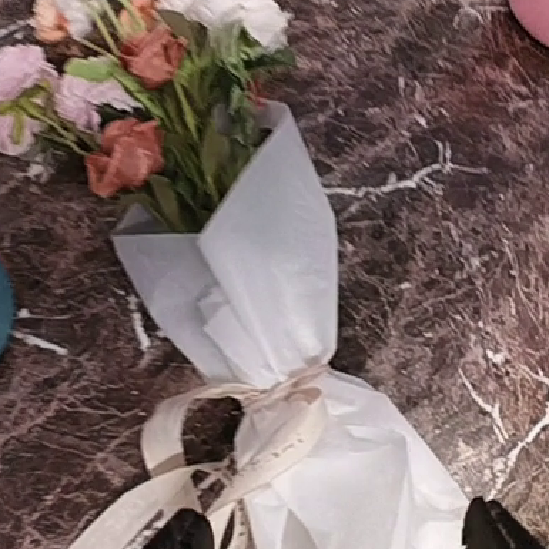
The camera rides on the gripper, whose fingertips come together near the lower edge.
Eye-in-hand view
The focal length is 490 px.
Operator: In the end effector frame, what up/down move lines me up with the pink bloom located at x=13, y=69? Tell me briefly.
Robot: 10 centimeters up relative to the gripper axis.
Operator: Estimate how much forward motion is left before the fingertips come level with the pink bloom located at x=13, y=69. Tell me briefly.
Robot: Approximately 23 centimeters.
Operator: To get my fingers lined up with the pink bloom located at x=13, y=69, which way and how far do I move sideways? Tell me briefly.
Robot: Best guess: 21 centimeters left.
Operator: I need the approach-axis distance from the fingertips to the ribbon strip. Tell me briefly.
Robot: About 13 centimeters, forward only.
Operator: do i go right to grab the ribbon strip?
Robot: No.
